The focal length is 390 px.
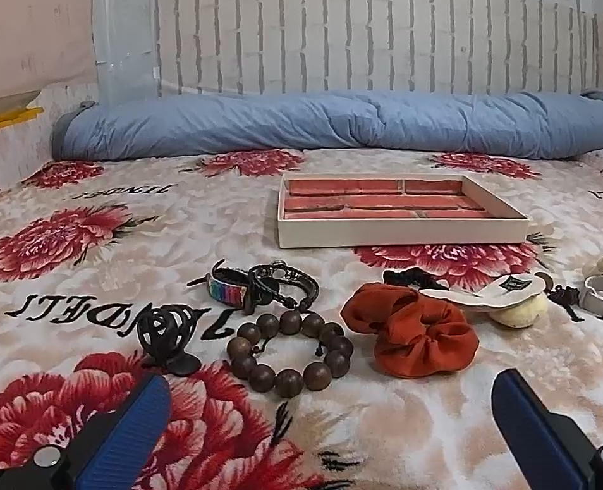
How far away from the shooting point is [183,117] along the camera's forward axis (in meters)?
1.040

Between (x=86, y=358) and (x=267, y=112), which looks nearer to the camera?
(x=86, y=358)

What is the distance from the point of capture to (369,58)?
4.377 ft

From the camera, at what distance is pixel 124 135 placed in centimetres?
104.0

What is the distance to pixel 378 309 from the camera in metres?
0.262

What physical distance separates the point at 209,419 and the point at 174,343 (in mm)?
85

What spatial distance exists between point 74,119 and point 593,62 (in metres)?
2.051

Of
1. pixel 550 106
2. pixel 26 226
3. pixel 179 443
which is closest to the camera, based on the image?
pixel 179 443

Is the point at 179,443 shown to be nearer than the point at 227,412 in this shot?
Yes

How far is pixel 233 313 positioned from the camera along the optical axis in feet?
1.150

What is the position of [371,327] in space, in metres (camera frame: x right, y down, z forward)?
(0.050, 0.059, 0.272)

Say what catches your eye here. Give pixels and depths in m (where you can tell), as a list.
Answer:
- rust-orange fabric scrunchie (412, 328): 0.256 m
- tray (402, 230): 0.458 m
- bed (14, 451)
- bead bracelet (292, 353)

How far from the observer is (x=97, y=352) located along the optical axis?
0.287m

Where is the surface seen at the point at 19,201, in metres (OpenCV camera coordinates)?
(-0.679, -0.113, 0.754)

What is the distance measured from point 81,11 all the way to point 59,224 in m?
1.045

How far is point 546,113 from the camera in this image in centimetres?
97.5

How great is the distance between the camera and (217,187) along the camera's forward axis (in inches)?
28.48

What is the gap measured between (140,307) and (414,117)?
0.910 m
